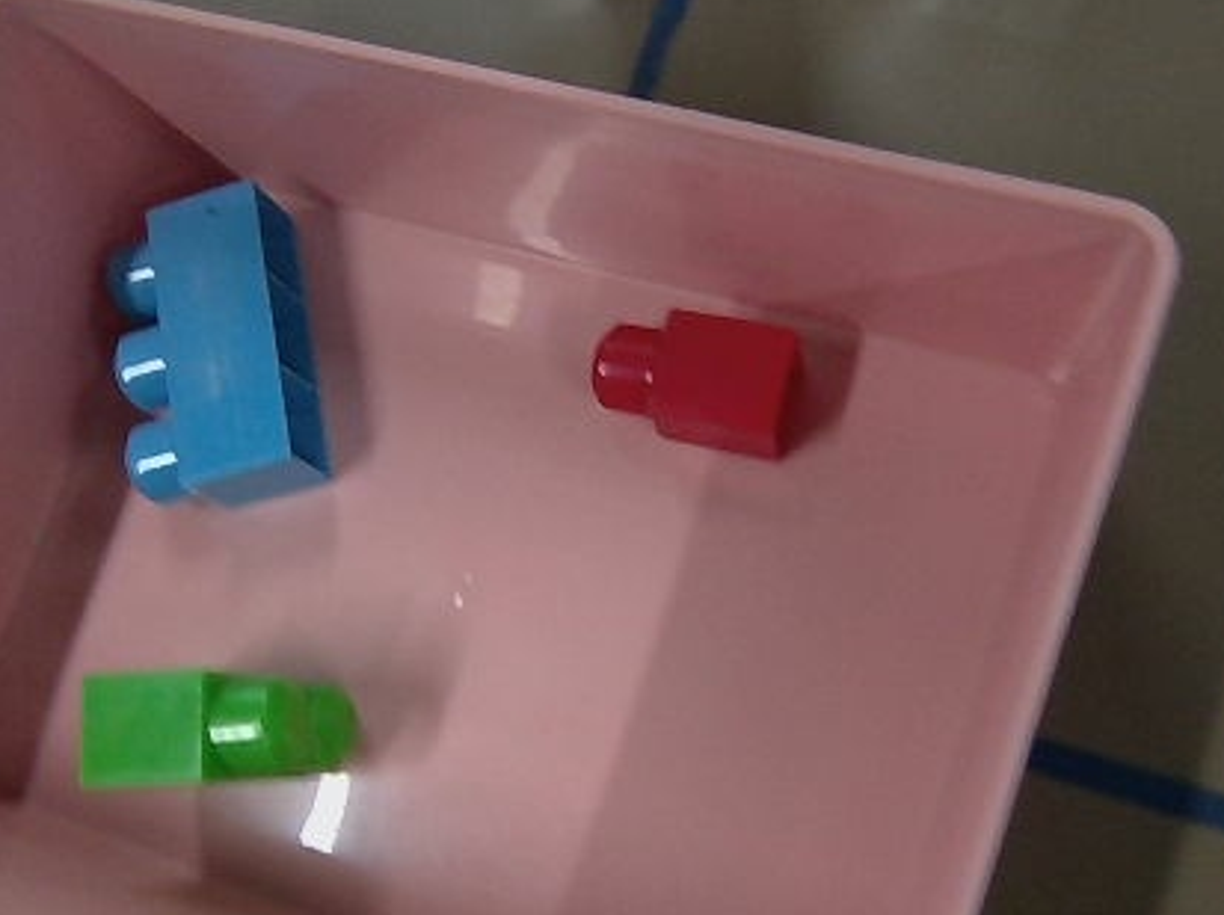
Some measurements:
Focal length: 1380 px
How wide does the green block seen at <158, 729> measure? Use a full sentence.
Side to side, the width of the green block seen at <158, 729> is about 0.030 metres.
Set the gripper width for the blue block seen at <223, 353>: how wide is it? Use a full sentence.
Side to side, the width of the blue block seen at <223, 353> is about 0.062 metres.
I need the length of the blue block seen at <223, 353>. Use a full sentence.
Measured along its longest side, the blue block seen at <223, 353> is about 0.097 metres.
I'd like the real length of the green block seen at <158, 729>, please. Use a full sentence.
Judging from the image, the green block seen at <158, 729> is about 0.080 metres long.
